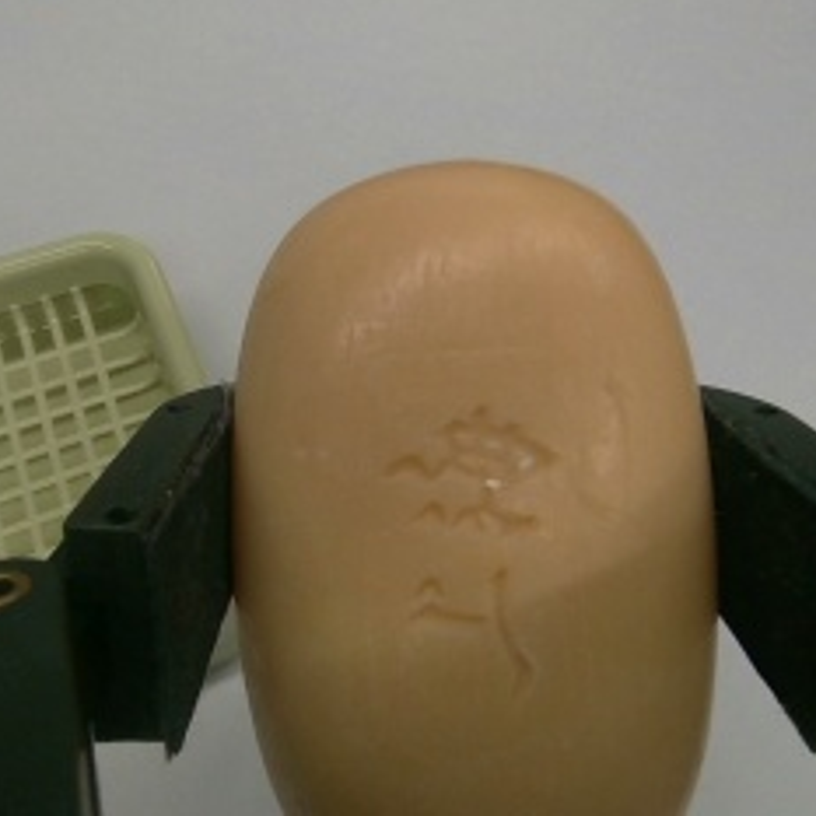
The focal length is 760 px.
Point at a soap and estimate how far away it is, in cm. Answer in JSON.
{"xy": [478, 562], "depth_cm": 7.4}
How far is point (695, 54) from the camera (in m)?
0.329
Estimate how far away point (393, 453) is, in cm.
7.7
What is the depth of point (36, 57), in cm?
30.9
